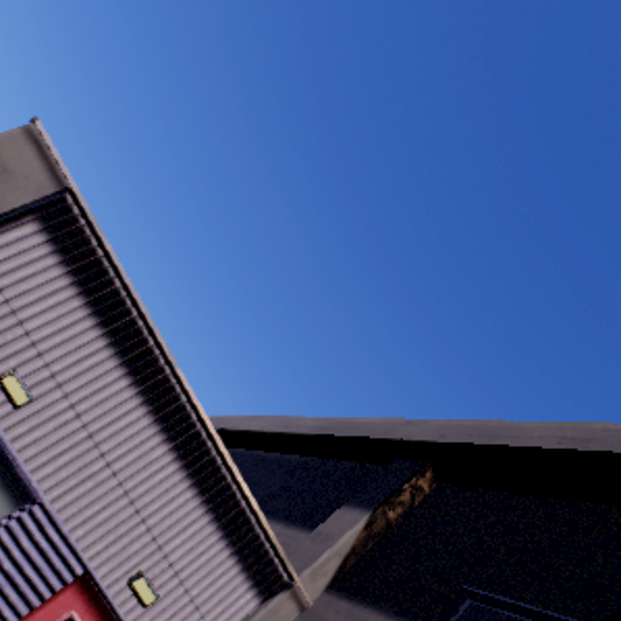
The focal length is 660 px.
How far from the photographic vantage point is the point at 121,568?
948cm

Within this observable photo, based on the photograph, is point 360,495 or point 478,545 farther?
point 360,495

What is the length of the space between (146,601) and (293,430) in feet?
24.2

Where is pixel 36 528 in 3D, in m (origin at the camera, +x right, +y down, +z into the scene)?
(-3.72, 3.00, 8.97)

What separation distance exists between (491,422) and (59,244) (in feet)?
25.2

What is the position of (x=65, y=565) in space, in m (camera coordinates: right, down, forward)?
(-3.40, 3.57, 9.09)

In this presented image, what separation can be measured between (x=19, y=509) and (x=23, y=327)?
97.7 inches

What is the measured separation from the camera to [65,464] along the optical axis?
30.5 feet

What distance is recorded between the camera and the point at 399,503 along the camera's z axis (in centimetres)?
1207

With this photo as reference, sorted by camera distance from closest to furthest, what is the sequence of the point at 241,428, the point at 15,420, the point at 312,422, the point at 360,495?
the point at 15,420
the point at 360,495
the point at 312,422
the point at 241,428

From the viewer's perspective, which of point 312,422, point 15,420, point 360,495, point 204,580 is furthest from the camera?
point 312,422

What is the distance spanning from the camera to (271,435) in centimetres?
1739

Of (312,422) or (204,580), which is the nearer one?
(204,580)

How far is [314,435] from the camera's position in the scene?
51.0 feet

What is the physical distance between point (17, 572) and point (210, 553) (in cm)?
278

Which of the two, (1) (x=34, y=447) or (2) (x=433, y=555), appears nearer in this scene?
(1) (x=34, y=447)

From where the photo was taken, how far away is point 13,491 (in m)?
9.01

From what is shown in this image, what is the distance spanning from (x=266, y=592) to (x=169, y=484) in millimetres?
2534

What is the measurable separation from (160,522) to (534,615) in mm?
5476

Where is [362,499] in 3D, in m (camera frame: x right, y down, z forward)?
(1.00, 3.63, 12.36)

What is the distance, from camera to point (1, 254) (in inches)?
363

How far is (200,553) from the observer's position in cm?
1014

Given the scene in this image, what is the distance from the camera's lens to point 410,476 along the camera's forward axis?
12.3 meters
